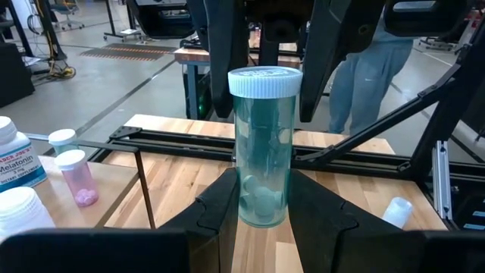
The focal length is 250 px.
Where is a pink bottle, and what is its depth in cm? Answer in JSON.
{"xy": [71, 161], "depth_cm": 24.6}
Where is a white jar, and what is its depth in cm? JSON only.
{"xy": [23, 173], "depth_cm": 28.2}
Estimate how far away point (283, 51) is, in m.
1.509
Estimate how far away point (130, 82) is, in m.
3.200
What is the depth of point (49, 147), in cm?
194.3
